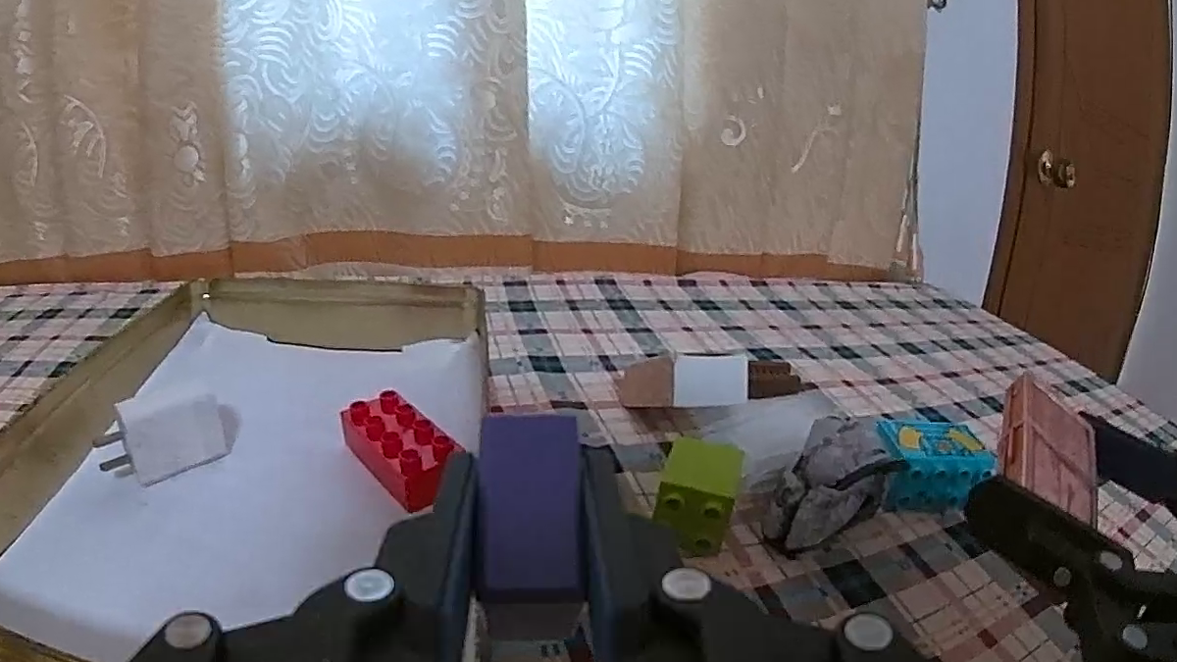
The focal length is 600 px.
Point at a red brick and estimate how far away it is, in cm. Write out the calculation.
Position in the image: (398, 449)
Edge pixels: (371, 473), (426, 418)
Apparent span = sqrt((426 - 371)^2 + (473 - 418)^2) = 78 px
True span ≈ 3.4 cm
Depth = focal length * true span / apparent span = 600 * 3.4 / 78 = 26.2 cm
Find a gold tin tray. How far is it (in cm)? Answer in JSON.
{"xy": [55, 395], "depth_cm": 20.6}
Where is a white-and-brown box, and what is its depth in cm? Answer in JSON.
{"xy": [707, 381], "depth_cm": 27.3}
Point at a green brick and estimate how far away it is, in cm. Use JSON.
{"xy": [702, 493], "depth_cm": 21.7}
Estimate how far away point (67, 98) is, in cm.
40.3
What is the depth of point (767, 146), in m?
0.555
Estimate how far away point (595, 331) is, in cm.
44.6
